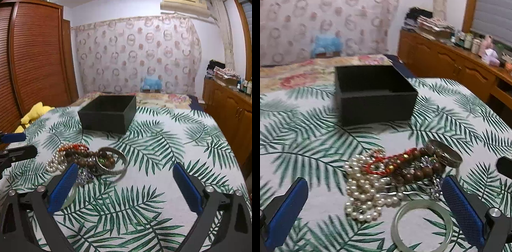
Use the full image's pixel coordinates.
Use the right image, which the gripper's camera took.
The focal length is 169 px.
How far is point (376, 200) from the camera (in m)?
0.180
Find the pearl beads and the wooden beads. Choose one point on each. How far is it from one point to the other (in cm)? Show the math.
Pearl beads: pixel (365, 190), depth ≈ 18.0 cm
Wooden beads: pixel (419, 173), depth ≈ 19.1 cm
Offset in the image plane ≈ 6.6 cm
Depth offset = 19.1 - 18.0 = 1.1 cm
Distance = √(offset in the image plane² + depth offset²) = √(6.6² + 1.1²) = 6.7 cm
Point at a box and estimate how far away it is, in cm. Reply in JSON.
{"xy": [376, 103], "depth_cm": 25.6}
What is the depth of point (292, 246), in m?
0.127
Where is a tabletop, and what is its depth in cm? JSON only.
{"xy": [310, 152], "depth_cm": 22.5}
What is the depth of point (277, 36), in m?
1.494
